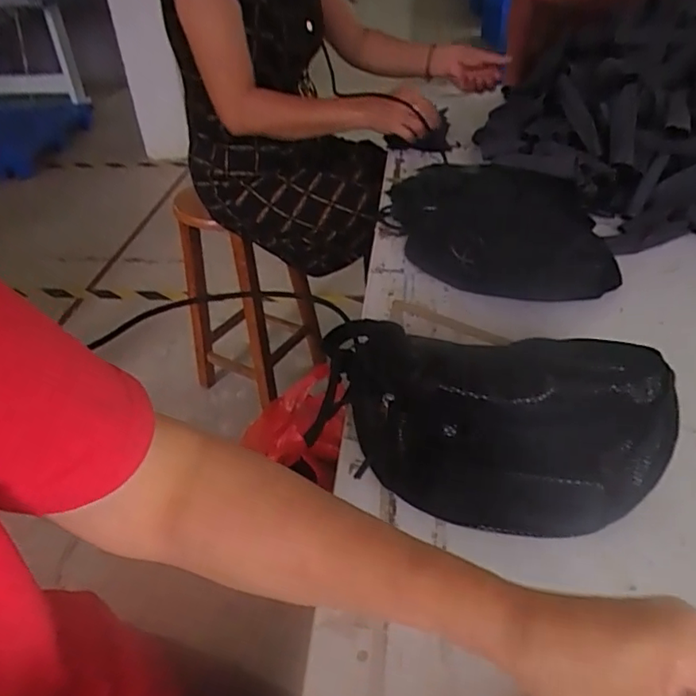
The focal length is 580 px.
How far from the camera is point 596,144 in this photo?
909mm

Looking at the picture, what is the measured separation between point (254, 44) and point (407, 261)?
2.082 feet

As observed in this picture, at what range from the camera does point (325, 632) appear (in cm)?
41.2

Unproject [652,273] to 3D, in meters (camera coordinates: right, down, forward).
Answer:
(0.402, -0.098, 0.762)

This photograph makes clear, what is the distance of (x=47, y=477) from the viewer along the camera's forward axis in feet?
0.840

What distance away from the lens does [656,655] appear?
22.5 centimetres

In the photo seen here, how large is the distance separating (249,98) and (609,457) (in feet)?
3.105

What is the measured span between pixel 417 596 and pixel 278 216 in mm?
1075

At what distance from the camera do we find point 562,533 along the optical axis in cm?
44.4

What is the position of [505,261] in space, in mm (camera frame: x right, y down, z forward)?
(210, -116, 768)

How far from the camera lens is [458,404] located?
437mm

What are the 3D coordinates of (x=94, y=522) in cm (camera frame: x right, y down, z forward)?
(-14.0, 9.6, 31.8)

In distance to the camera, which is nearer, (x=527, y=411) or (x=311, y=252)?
(x=527, y=411)

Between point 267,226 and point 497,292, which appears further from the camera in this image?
point 267,226

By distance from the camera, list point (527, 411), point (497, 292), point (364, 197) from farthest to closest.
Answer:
1. point (364, 197)
2. point (497, 292)
3. point (527, 411)

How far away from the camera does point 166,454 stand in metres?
0.322

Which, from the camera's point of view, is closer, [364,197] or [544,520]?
[544,520]

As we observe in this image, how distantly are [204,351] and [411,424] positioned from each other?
1.379 meters

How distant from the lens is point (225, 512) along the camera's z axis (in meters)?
0.311

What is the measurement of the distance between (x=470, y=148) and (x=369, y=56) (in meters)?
0.385

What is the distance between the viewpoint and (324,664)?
39.5cm

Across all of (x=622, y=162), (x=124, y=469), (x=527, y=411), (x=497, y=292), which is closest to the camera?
(x=124, y=469)

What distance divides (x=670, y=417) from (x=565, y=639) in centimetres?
26.5
